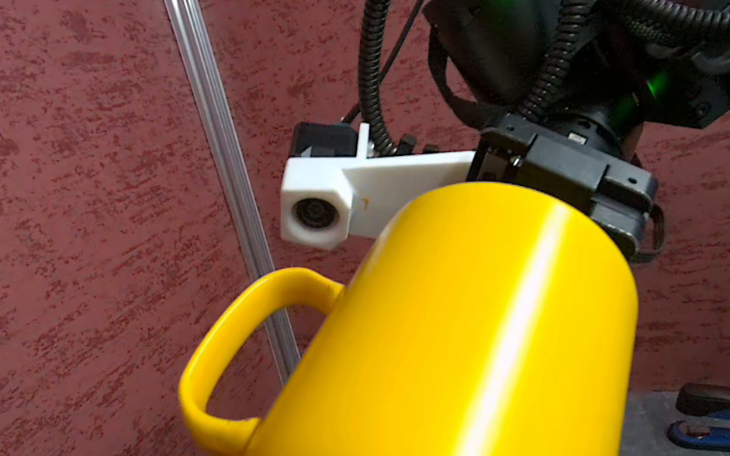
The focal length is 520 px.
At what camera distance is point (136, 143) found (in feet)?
2.19

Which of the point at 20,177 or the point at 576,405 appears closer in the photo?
the point at 576,405

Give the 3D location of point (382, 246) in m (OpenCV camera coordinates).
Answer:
(0.004, 0.006, 0.145)

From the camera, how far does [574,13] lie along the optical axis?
0.23 metres

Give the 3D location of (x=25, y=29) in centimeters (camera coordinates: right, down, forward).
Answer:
(-34.5, -18.4, 54.1)

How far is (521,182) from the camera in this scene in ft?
0.67

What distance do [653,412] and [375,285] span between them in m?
0.65

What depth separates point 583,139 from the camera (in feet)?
0.82

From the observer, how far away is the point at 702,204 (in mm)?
673

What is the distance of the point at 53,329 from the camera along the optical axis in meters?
0.50

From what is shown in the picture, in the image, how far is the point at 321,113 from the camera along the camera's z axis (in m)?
0.79

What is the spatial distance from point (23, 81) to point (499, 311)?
57.5 centimetres

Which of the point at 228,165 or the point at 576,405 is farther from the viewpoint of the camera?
the point at 228,165

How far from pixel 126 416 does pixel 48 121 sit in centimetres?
31.4

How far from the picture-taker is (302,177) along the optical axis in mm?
231

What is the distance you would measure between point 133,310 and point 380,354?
58.0 cm

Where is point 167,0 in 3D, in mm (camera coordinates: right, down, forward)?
(-282, -293, 774)

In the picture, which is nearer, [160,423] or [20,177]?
[20,177]

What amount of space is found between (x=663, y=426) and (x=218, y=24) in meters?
0.77

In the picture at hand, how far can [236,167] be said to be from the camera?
0.83 meters

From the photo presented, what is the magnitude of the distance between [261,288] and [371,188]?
0.09m

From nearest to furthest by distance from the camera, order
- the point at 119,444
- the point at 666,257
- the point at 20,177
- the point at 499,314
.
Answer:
the point at 499,314 < the point at 20,177 < the point at 119,444 < the point at 666,257

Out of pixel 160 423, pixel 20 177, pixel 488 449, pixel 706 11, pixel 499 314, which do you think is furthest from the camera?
pixel 160 423
